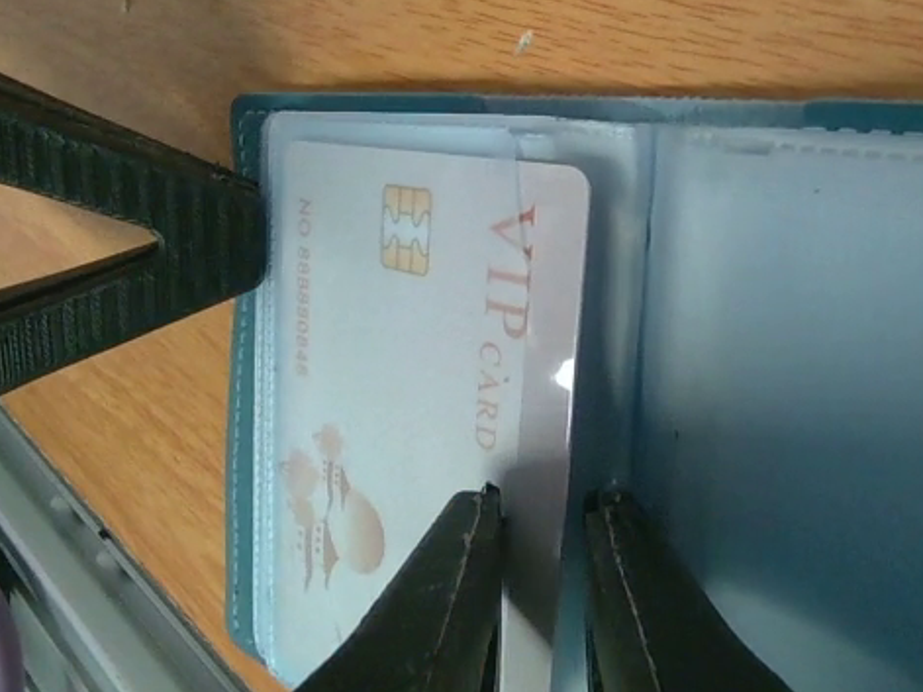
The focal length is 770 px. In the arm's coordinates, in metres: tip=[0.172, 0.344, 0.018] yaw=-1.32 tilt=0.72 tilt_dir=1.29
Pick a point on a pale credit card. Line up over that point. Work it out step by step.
Pale credit card: pixel (418, 304)
Spot straight below the gripper: (542, 532)
Gap right in the image: about -0.018 m
Gap up in the image: about 0.026 m
Image right, in the arm's axes = (cos(yaw), sin(yaw)) = (cos(-1.32), sin(-1.32)) = (0.248, -0.969)
Image up, in the arm's axes = (-sin(yaw), cos(yaw)) = (0.969, 0.248)
Move = gap right * image right + gap up * image up = -0.018 * (0.248, -0.969) + 0.026 * (0.969, 0.248) = (0.021, 0.024) m
Goal = tip + move = (0.172, 0.344) + (0.021, 0.024) = (0.193, 0.368) m
Distance to move = sqrt(0.021^2 + 0.024^2) = 0.032 m
Lined up already (within 0.02 m)? 0.032 >= 0.02, so no
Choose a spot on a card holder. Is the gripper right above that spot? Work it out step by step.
Card holder: pixel (876, 347)
Spot straight below the gripper: (542, 532)
Gap right in the image: about 0.037 m
Gap up in the image: about 0.028 m
Image right, in the arm's axes = (cos(yaw), sin(yaw)) = (cos(-1.32), sin(-1.32)) = (0.248, -0.969)
Image up, in the arm's axes = (-sin(yaw), cos(yaw)) = (0.969, 0.248)
Move = gap right * image right + gap up * image up = 0.037 * (0.248, -0.969) + 0.028 * (0.969, 0.248) = (0.036, -0.029) m
Goal = tip + move = (0.172, 0.344) + (0.036, -0.029) = (0.208, 0.315) m
Distance to move = sqrt(0.036^2 + (-0.029)^2) = 0.046 m
Lined up (within 0.02 m)? 0.046 >= 0.02, so no
